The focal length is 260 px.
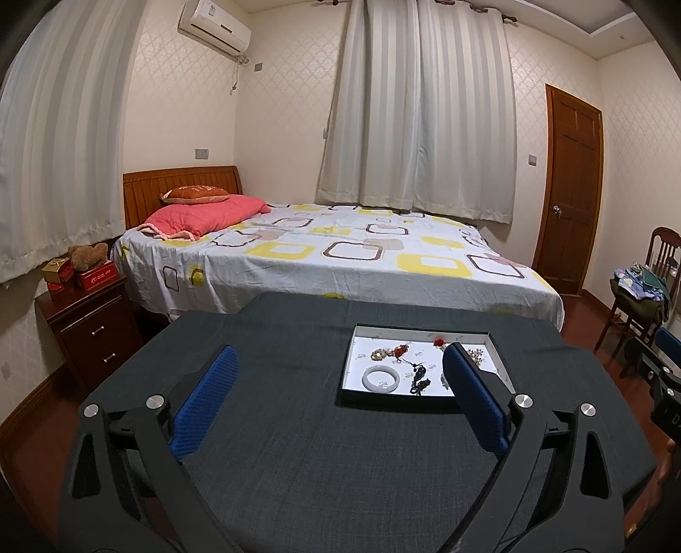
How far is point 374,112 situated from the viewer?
5.783ft

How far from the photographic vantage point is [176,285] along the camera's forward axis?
0.955 m

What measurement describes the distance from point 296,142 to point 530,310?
212.1cm

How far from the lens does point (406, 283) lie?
78.9cm

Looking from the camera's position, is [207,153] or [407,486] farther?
[207,153]

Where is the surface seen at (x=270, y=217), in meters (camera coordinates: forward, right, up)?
(1.651, -0.462, 0.376)

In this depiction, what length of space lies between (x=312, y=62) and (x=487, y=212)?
2.014m

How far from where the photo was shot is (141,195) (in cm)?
118.4

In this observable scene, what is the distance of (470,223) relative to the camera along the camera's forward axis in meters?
1.980

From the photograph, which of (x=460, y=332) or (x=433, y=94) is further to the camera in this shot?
(x=433, y=94)

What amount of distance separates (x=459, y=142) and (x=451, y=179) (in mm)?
318

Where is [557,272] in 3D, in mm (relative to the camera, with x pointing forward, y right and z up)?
(1957, 2157, 21)

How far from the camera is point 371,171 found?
1.947 meters

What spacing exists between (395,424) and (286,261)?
0.646m

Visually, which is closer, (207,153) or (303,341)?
(303,341)

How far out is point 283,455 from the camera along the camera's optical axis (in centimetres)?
30.3

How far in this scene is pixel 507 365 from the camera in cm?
43.8
